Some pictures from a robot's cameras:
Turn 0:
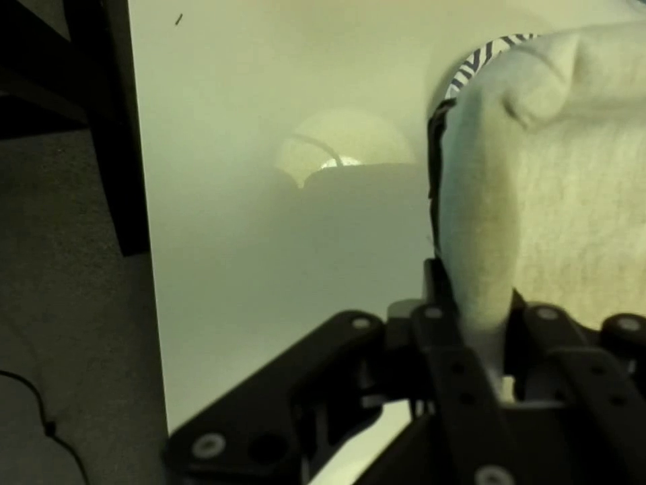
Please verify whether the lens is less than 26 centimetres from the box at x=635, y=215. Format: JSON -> {"estimate": true}
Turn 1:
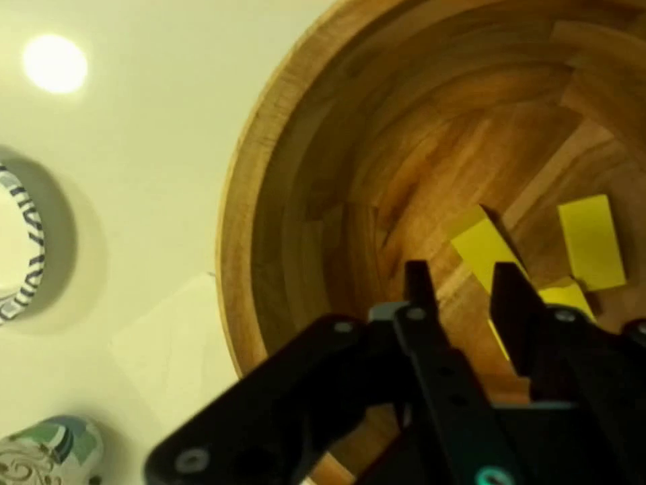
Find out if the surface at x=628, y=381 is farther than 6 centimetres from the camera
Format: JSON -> {"estimate": true}
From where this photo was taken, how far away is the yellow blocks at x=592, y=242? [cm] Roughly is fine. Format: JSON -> {"estimate_cm": 24}
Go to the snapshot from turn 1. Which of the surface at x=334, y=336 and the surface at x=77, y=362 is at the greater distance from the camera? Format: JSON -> {"estimate": "surface at x=77, y=362"}
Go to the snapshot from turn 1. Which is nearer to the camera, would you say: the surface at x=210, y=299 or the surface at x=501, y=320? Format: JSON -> {"estimate": "surface at x=501, y=320"}
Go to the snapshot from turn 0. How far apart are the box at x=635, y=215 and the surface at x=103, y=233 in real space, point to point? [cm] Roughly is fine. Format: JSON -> {"estimate_cm": 114}
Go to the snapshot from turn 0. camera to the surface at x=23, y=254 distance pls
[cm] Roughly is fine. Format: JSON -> {"estimate_cm": 116}
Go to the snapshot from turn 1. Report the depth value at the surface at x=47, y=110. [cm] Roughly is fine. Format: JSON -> {"estimate_cm": 43}
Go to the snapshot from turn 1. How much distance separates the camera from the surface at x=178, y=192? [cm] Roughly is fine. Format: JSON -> {"estimate_cm": 41}
